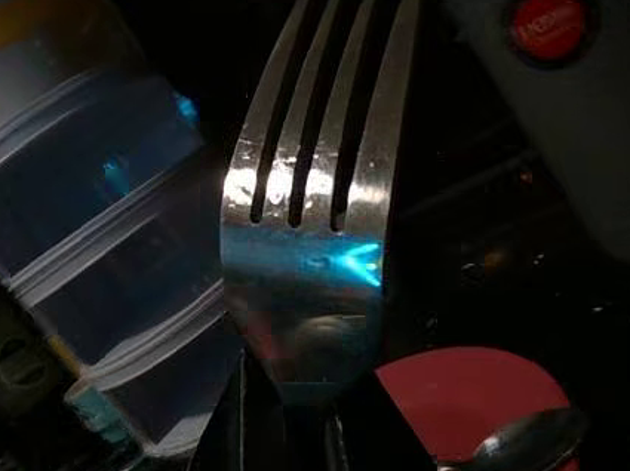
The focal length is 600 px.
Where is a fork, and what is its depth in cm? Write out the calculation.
Location: (313, 206)
Edges: (231, 164), (391, 184)
Apparent size = sqrt((391 - 231)^2 + (184 - 164)^2) = 161 px
Physical size: about 2.4 cm
Depth = focal length * physical size / apparent size = 600 * 2.4 / 161 = 8.9 cm
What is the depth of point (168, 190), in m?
0.509
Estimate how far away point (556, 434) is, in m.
0.264
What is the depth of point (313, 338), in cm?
7.8
